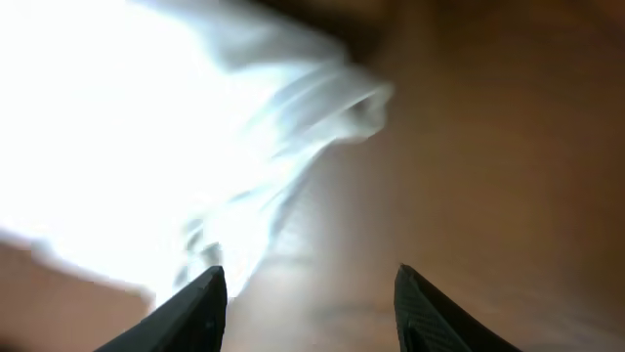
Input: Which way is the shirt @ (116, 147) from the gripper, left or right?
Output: Easy: left.
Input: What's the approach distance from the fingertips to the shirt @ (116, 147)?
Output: 123 mm.
